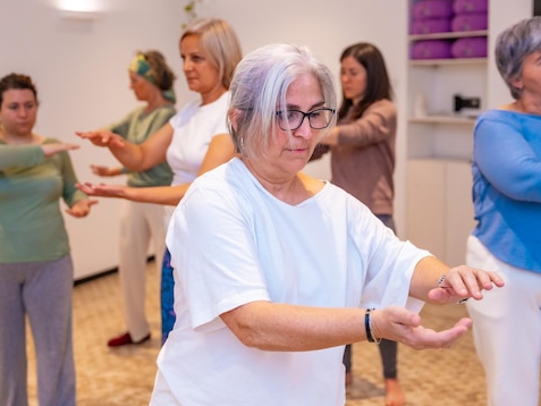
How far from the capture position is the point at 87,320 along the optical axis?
5352mm

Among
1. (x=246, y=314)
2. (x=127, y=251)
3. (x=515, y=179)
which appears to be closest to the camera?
(x=246, y=314)

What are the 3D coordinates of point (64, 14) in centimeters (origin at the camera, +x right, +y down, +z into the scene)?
(-139, -127, 594)

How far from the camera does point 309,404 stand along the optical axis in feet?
5.70

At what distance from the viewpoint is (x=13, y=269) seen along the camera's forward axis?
3.41m

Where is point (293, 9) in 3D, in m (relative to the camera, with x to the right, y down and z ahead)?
(0.17, -1.45, 6.61)

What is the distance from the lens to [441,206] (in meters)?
5.92

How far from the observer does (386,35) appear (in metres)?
6.07

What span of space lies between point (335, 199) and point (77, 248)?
15.2ft

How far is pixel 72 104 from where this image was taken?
6.10 m

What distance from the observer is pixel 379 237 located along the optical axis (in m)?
1.84

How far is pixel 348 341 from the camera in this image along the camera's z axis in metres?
1.53

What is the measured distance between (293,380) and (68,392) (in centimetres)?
208

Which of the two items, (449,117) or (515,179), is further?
(449,117)

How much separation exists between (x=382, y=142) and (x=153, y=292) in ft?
8.58

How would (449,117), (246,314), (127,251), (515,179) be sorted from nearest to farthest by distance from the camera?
(246,314)
(515,179)
(127,251)
(449,117)

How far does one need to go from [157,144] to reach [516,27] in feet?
4.64

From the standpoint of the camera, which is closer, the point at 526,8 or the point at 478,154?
the point at 478,154

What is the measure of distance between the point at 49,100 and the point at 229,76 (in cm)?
319

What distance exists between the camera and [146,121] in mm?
4701

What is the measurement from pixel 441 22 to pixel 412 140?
831 mm

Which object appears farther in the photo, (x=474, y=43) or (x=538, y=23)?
(x=474, y=43)

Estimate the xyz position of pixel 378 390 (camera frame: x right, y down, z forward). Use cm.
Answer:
(50, 86, 406)
